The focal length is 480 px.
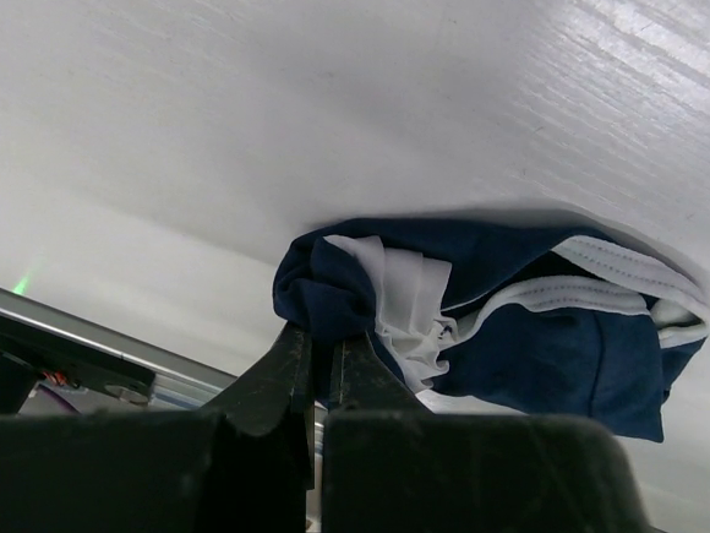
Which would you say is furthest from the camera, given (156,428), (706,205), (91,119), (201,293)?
(201,293)

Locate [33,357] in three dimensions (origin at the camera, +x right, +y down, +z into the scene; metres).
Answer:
(-0.206, 0.058, 0.300)

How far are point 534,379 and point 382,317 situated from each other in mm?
53

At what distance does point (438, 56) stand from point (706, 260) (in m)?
0.08

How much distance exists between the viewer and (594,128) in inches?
3.68

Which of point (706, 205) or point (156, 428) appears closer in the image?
point (156, 428)

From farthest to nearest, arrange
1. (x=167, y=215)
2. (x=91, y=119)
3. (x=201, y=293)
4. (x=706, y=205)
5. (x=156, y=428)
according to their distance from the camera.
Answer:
(x=201, y=293) → (x=167, y=215) → (x=91, y=119) → (x=706, y=205) → (x=156, y=428)

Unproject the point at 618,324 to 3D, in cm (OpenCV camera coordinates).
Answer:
(7.2, 1.6, 13.1)

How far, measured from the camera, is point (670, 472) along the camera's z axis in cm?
23.8

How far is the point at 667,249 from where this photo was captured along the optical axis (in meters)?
0.12

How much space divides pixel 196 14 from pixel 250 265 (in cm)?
8.9

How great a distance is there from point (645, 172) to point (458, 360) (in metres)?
0.08

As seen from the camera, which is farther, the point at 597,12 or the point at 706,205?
the point at 706,205

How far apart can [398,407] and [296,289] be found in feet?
0.20

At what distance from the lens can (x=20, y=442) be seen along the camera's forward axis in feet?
0.11

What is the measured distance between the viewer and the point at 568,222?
0.379 feet

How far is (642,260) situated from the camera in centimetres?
11.6

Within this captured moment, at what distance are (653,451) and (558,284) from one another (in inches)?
5.91

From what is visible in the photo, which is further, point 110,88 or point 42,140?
point 42,140

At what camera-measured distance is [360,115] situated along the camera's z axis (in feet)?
0.34

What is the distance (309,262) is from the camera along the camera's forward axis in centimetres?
14.0

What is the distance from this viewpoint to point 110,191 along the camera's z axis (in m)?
0.15

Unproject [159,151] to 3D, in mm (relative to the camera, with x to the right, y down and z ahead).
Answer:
(-53, -31, 129)
